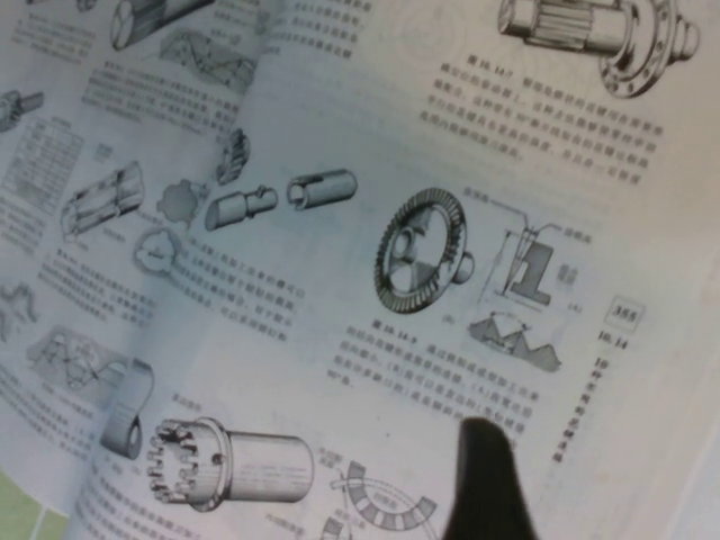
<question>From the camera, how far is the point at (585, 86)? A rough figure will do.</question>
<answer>0.20 m from the camera.</answer>
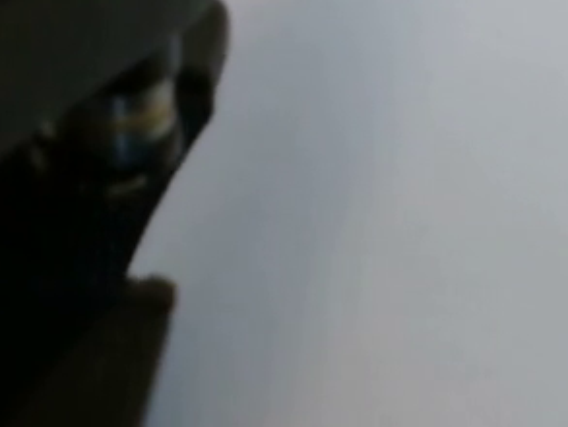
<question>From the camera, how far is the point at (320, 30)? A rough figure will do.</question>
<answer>0.18 m from the camera.</answer>
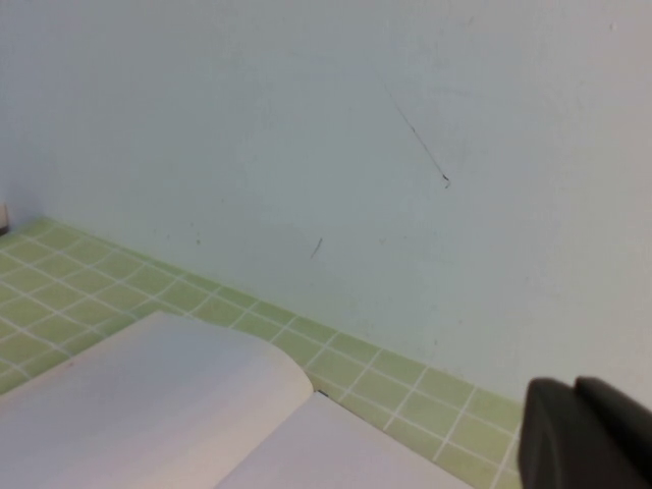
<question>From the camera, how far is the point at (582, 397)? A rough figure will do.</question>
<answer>0.10 m from the camera.</answer>
